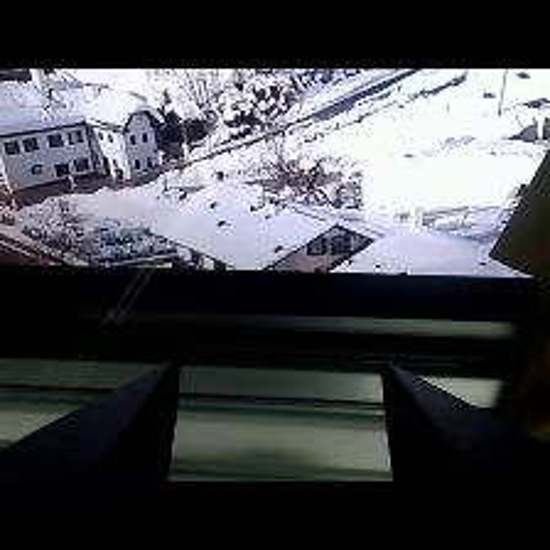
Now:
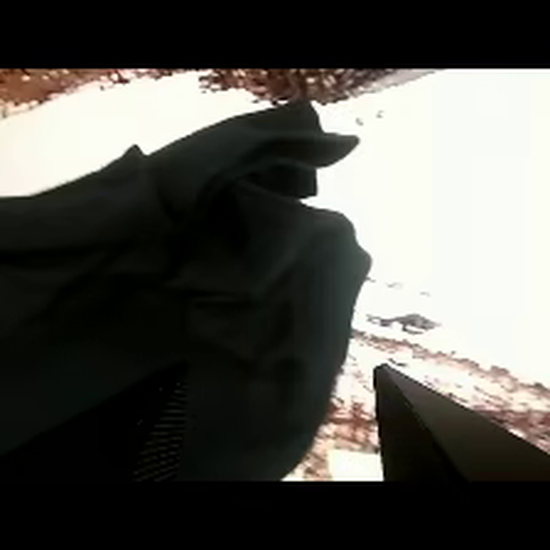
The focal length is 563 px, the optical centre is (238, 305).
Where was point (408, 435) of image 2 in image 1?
on the gripper
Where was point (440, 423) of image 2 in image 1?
on the gripper
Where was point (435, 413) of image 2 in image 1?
on the gripper
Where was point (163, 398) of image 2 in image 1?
on the gripper
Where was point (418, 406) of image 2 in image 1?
on the gripper
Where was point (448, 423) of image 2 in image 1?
on the gripper
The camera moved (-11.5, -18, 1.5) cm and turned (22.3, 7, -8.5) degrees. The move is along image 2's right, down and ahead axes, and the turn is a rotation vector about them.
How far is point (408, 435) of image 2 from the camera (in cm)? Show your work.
Same point in image 1: it moves with the camera, so can't triangulate
Depth by eye ≈ 14.7 cm
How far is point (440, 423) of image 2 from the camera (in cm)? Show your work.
Same point in image 1: it moves with the camera, so can't triangulate
Depth by eye ≈ 13.4 cm
